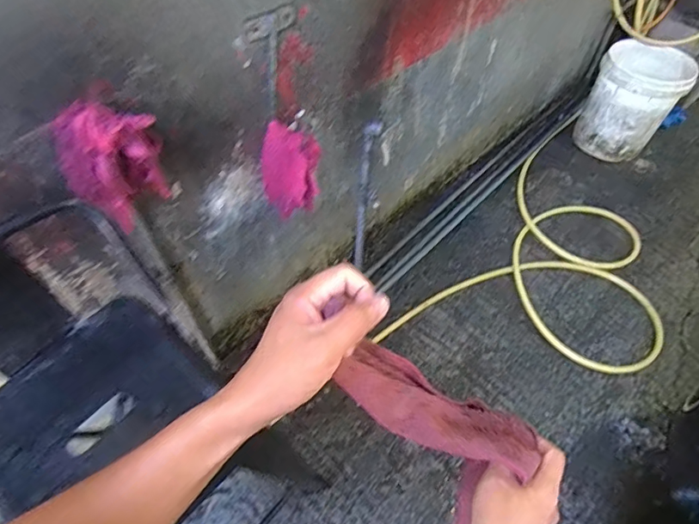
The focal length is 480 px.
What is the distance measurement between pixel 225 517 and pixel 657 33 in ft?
7.938

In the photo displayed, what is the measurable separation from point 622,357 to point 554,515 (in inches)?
50.36

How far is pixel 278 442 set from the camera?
4.363 feet

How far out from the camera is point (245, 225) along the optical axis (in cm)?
113.4

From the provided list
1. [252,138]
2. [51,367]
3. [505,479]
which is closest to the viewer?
[505,479]

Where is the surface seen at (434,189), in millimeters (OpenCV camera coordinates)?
(318, -275, 1824)

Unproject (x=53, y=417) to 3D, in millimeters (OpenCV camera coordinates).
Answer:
(-396, 208, 628)

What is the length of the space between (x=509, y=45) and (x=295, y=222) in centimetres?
95.2

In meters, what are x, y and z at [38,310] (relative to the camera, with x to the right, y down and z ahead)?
(-0.416, 0.065, 0.623)

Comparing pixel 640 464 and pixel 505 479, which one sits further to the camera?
pixel 640 464

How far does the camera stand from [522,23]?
5.120 feet

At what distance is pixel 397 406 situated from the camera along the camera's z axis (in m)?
0.438

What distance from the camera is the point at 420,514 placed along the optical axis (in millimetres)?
1283

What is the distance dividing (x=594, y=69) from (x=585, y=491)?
173.2 centimetres

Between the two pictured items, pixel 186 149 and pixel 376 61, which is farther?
pixel 376 61

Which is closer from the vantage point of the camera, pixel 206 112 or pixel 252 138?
pixel 206 112

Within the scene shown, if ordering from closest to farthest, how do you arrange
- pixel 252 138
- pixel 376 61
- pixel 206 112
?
pixel 206 112
pixel 252 138
pixel 376 61

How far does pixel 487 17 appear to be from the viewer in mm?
1383

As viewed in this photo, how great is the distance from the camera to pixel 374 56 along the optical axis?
1112mm

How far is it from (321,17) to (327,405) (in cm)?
102.1

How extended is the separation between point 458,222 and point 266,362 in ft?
5.139

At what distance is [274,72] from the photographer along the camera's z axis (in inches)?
35.71

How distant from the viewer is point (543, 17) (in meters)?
1.643
